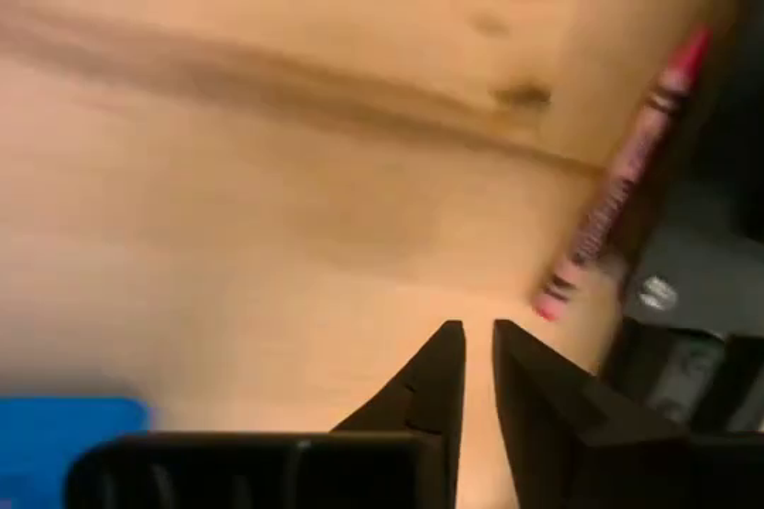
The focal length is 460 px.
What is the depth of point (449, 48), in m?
0.11
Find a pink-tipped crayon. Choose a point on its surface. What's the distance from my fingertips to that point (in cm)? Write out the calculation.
Where the fingertips would meet: at (483, 336), depth ≈ 10.9 cm
Pink-tipped crayon: at (669, 92), depth ≈ 12.6 cm
Ahead = object depth - fingertip depth = 12.6 - 10.9 = 1.7 cm
Right of the fingertips ≈ 5.3 cm
Down from the fingertips ≈ -6.4 cm
Distance = √(ahead² + right² + down²) = √(1.7² + 5.3² + (-6.4)²) = 8.5 cm
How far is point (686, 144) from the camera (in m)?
0.12
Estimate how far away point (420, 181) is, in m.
0.12
